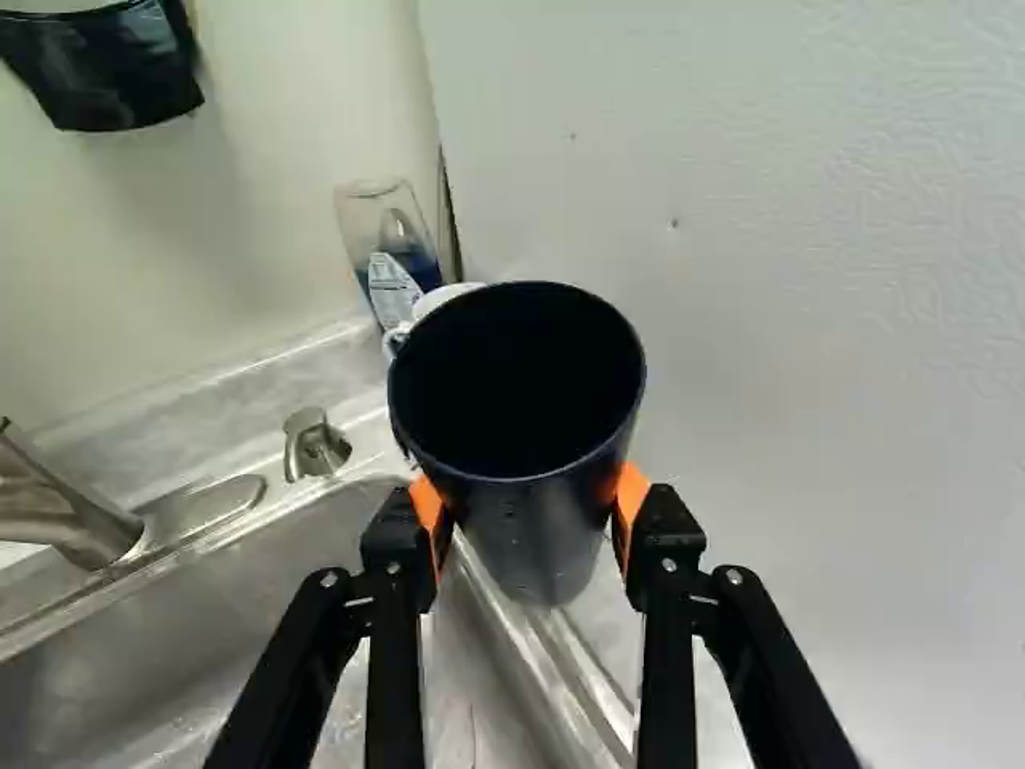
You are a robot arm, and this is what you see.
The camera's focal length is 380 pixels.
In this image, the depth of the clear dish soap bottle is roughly 40.0 cm.
